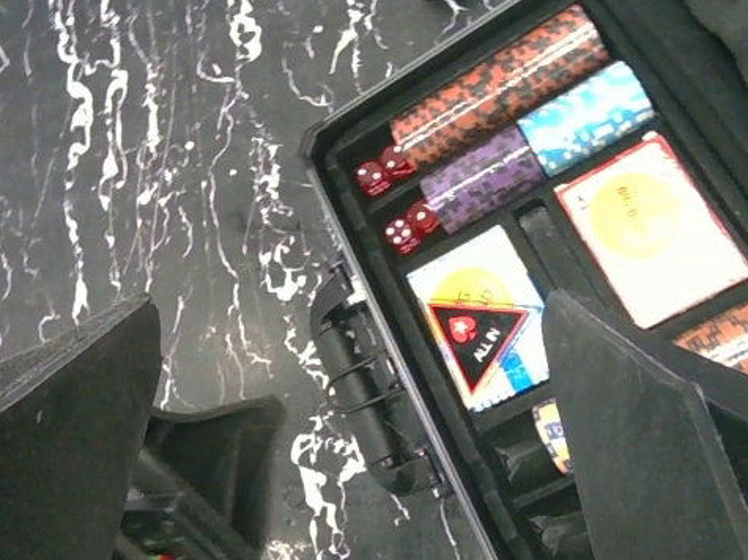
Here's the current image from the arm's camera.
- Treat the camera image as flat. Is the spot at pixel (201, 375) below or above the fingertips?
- Below.
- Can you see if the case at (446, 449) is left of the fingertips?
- Nope.
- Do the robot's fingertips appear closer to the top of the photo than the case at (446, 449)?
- Yep.
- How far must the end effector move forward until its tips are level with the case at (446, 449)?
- 0.061 meters.
